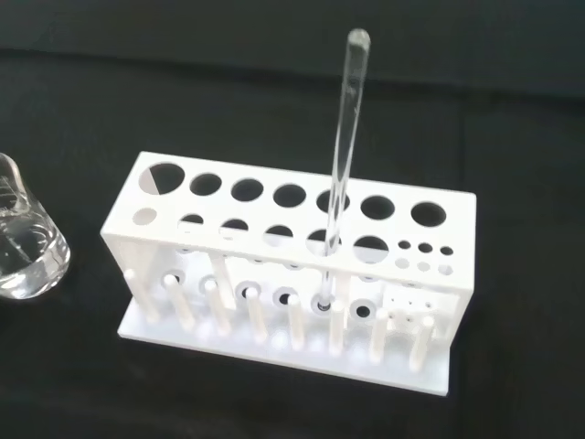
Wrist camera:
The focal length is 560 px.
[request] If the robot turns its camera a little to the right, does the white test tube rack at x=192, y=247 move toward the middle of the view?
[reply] no
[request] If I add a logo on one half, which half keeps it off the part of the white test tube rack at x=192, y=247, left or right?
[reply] right
